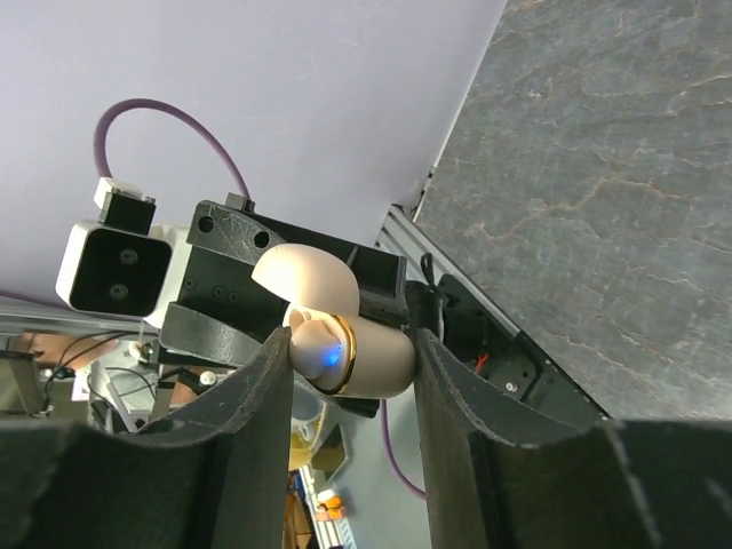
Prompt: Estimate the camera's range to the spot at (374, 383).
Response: The picture puts the spot at (374, 383) at a depth of 12.9 cm.

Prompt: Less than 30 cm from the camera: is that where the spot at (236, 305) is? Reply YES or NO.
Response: YES

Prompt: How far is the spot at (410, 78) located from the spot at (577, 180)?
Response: A string stretched from the spot at (410, 78) to the spot at (577, 180) would measure 33.3 cm.

